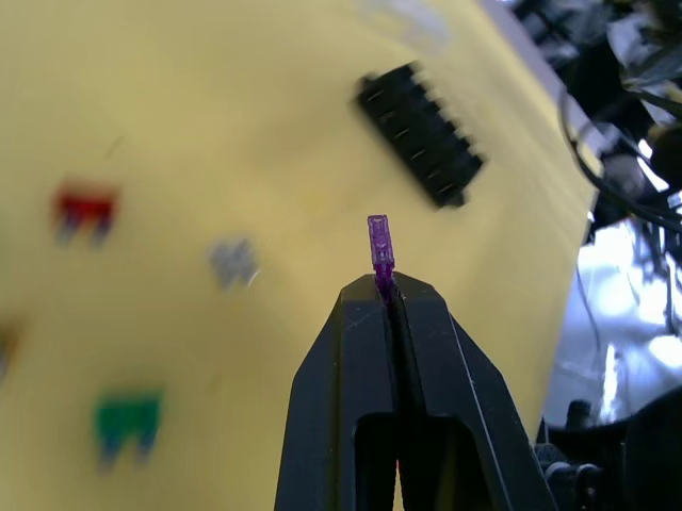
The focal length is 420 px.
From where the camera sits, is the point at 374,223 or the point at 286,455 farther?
the point at 374,223

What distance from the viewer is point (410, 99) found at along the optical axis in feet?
0.88

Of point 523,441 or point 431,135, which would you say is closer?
point 523,441

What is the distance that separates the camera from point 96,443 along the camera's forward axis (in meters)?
0.12

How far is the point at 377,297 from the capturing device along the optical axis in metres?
0.08

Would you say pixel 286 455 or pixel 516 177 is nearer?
pixel 286 455

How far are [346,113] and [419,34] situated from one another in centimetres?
16.8

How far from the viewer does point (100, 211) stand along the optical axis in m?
0.15

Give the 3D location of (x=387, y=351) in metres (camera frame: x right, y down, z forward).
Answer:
(0.008, 0.016, 0.067)

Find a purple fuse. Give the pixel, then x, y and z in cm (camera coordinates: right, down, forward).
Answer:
[379, 243], at (1.0, -0.3, 10.2)

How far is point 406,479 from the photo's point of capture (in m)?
0.06

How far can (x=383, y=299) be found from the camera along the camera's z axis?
0.08 metres

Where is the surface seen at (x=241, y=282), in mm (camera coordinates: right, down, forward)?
(-40, 12, 170)

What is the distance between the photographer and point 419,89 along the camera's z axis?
275mm

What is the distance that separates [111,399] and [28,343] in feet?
0.09

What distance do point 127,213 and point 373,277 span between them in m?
0.11

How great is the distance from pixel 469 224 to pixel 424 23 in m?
0.22

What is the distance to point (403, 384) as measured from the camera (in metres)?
0.07
